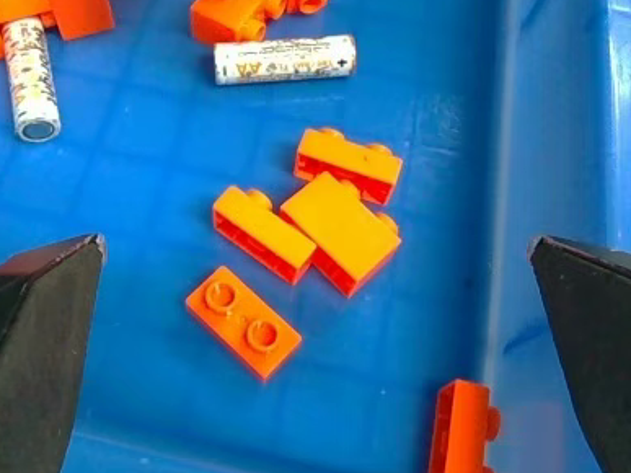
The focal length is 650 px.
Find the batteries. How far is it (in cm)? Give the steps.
Position in the image: (286, 61)
Opposite edges: (214, 65), (355, 55)
Apparent size = sqrt((355 - 214)^2 + (65 - 55)^2) = 141 px
Real size ≈ 4.5 cm
Distance from the camera = focal length * real size / apparent size = 650 * 4.5 / 141 = 20.7 cm
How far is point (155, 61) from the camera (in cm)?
21.3
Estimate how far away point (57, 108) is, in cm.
20.3
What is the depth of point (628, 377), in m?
0.076
